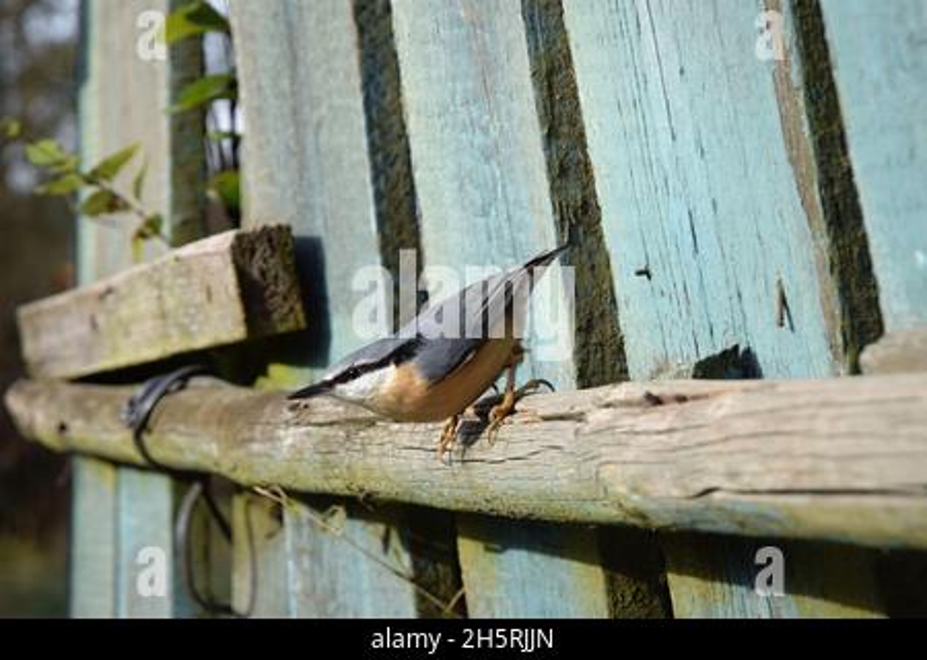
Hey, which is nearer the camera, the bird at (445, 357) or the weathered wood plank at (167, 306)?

bird

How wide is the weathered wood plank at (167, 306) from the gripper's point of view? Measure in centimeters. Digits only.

5.1

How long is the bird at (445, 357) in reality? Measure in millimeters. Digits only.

124

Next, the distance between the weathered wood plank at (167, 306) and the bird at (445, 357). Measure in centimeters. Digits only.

33.6

